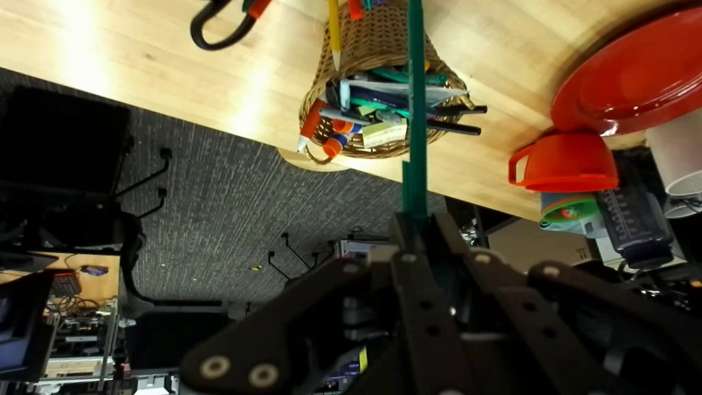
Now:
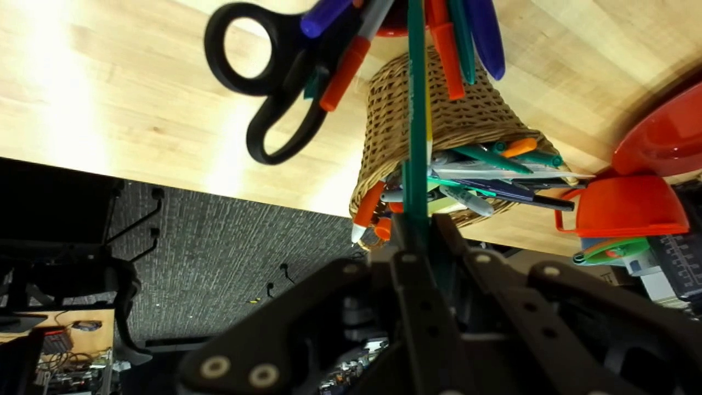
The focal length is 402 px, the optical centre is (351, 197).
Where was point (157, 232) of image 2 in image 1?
[164, 192]
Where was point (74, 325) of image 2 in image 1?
[83, 268]
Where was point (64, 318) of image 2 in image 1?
[74, 261]
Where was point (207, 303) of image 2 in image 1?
[210, 267]
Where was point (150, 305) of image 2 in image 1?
[156, 265]
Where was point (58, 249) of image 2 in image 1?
[70, 196]
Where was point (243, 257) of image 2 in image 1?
[246, 223]
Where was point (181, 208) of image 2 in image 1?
[188, 169]
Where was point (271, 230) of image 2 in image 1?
[274, 198]
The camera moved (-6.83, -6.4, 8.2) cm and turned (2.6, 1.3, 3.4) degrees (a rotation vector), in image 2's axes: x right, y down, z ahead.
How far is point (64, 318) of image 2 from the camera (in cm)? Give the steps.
In image 1: (74, 261)
Lens distortion: small
With the camera's turn undone = (74, 261) rotated by (-2.6, -1.3, -3.4) degrees = (63, 298)
Parallax in y = 298 - 318 = -20 px
Pixels from centre = 298 - 197 = 101 px
Depth = (focal length * move down - pixels from centre * move ahead) / parallax = (402 * (-6.4) - 101 * 8.2) / (-20) = (-2572.8 - 828.2) / (-20) = -3401 / (-20) = 170.1 cm
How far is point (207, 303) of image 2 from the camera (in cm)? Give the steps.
In image 1: (210, 267)
Lens distortion: small
With the camera's turn undone = (210, 267) rotated by (-2.6, -1.3, -3.4) degrees = (203, 295)
Parallax in y = 295 - 303 = -8 px, too small to triangulate
Estimated depth ≈ 430.1 cm
